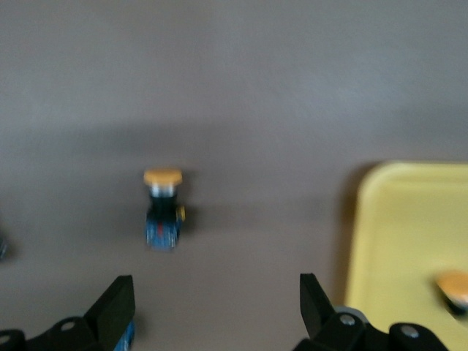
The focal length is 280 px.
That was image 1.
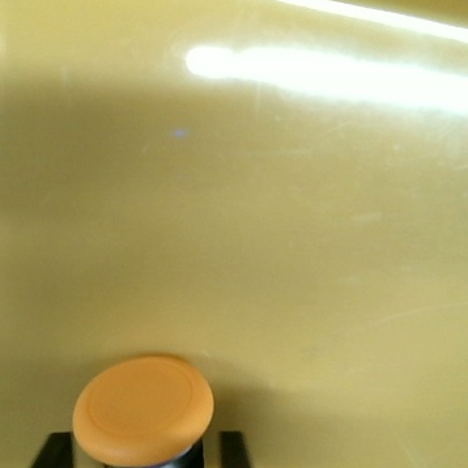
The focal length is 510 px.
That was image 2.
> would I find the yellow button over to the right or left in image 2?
Left.
